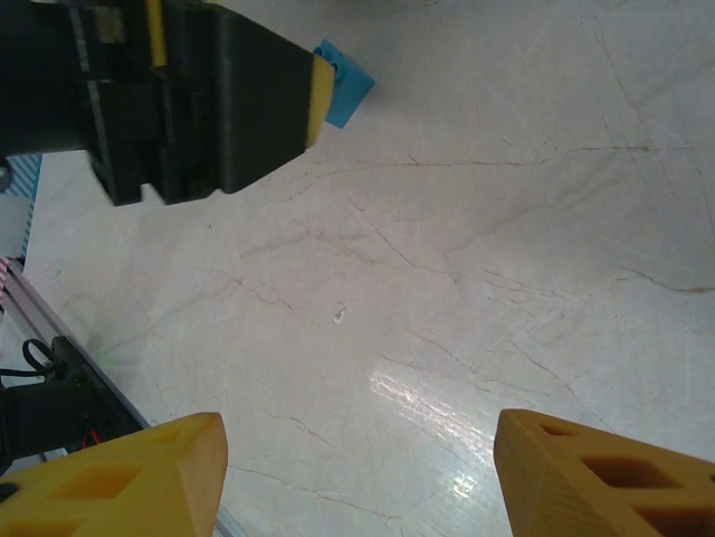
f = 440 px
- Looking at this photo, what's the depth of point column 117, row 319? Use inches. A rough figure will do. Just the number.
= 16
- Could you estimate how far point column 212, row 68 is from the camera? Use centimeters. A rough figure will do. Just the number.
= 14
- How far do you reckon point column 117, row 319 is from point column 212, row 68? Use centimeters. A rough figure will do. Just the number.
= 34
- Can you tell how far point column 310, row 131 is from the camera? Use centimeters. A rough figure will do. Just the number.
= 17
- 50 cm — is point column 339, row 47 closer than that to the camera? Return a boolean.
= true
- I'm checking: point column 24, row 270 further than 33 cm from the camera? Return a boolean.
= true
